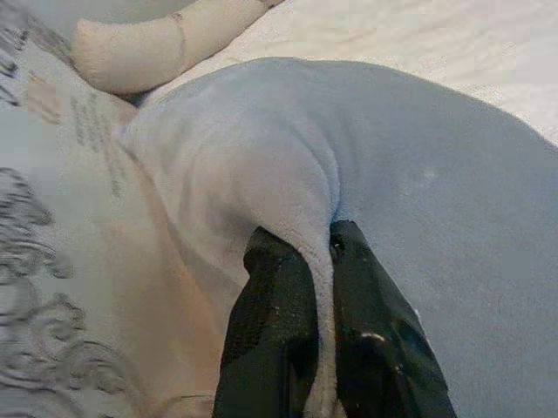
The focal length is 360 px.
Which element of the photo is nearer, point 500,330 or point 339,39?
point 500,330

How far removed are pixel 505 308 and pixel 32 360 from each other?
18.6 centimetres

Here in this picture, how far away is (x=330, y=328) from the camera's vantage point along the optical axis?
0.225 feet

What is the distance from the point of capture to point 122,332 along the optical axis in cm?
20.4

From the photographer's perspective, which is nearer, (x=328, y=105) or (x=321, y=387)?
(x=321, y=387)

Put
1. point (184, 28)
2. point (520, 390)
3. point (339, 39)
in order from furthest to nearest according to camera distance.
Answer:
point (184, 28) > point (339, 39) > point (520, 390)

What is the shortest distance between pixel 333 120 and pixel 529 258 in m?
0.076

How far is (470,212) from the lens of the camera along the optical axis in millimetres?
121

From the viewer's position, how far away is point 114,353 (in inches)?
7.52

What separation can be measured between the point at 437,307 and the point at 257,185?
61 millimetres

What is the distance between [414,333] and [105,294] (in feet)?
0.663

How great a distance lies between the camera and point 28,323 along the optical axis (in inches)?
6.52

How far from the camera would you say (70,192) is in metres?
0.259

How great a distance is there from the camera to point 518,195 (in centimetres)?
12.5

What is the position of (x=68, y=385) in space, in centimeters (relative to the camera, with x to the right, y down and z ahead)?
(-9.7, 8.0, 15.9)

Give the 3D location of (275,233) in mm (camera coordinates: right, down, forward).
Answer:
(-2, 6, 79)

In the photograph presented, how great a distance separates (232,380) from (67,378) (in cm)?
14.7

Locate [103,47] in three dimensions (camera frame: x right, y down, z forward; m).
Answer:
(-0.446, -0.402, 0.878)

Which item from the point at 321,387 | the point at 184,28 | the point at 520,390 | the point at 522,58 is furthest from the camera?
the point at 184,28

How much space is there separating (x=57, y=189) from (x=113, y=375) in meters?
0.142

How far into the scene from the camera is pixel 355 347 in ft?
0.201

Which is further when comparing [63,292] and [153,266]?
[153,266]

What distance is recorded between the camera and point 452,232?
0.115 m
